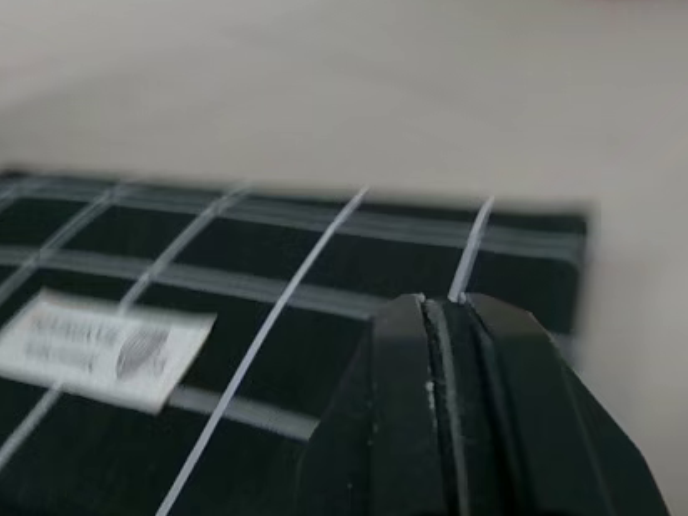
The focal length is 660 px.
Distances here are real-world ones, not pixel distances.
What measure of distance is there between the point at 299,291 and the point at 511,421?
11.4 cm

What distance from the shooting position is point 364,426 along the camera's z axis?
6.6cm

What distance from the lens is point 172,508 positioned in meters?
0.130

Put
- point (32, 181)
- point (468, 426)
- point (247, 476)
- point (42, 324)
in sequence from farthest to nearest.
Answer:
point (32, 181) > point (42, 324) > point (247, 476) > point (468, 426)

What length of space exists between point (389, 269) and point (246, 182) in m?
0.088

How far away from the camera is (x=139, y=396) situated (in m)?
0.152

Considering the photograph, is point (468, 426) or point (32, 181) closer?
point (468, 426)

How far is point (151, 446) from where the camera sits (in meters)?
0.141

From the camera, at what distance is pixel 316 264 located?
0.181m

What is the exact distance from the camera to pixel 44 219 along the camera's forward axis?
215 millimetres

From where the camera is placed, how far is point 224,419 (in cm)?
14.4

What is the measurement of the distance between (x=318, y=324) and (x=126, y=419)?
48mm

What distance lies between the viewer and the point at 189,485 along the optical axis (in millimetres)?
133

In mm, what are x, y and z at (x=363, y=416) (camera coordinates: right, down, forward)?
(2, 16, 68)

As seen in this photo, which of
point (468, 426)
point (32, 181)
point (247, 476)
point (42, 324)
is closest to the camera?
point (468, 426)

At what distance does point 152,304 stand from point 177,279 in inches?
0.41

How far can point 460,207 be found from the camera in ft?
0.647

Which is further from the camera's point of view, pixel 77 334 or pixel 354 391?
pixel 77 334

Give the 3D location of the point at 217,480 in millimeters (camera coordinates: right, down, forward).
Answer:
(-25, 44, 133)

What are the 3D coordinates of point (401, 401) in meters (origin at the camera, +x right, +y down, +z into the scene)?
(0.006, 0.014, 0.066)

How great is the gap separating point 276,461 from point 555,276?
0.086 m

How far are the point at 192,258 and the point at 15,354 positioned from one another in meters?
0.050

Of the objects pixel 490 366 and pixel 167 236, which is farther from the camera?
pixel 167 236
